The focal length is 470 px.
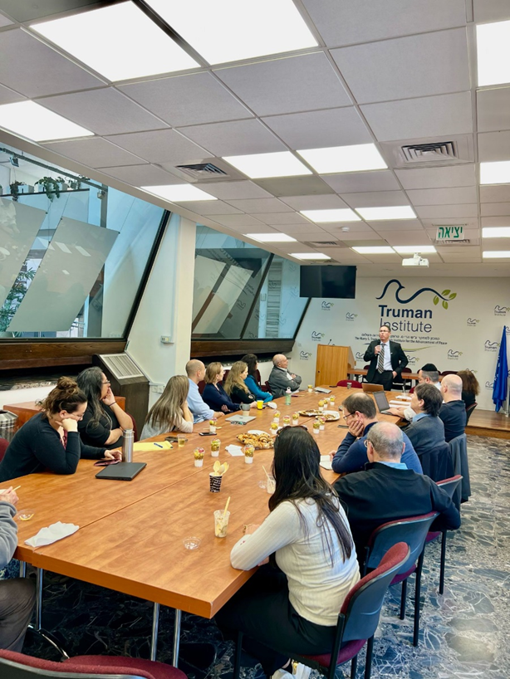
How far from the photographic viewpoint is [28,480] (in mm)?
2711

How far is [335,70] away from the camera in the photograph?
8.48 ft

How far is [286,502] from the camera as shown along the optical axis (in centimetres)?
191

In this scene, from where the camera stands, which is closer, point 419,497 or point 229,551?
point 229,551

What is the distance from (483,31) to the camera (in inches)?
87.0

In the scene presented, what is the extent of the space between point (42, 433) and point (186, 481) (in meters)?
0.88

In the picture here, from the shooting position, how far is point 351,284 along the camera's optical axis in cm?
975

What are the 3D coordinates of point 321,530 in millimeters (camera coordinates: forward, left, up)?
(1884, -262, -757)

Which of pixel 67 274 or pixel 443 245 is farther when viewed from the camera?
pixel 443 245

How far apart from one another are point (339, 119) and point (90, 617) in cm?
346

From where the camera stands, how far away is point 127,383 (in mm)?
6672

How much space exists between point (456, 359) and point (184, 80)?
10385 millimetres

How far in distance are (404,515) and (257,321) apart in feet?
28.8

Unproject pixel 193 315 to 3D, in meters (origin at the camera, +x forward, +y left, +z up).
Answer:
(8.77, 1.13, 0.44)

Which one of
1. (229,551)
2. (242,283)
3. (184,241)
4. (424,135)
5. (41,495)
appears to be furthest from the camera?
(242,283)

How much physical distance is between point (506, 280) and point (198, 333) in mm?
7299

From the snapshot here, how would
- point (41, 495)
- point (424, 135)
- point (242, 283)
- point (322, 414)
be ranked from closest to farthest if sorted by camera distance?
1. point (41, 495)
2. point (424, 135)
3. point (322, 414)
4. point (242, 283)

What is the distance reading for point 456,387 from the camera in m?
4.93

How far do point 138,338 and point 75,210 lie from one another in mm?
2158

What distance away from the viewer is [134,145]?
3979mm

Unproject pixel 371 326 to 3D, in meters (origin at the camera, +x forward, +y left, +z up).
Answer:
(12.41, -3.06, 0.34)

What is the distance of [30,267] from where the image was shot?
554 centimetres

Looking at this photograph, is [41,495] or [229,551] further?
[41,495]
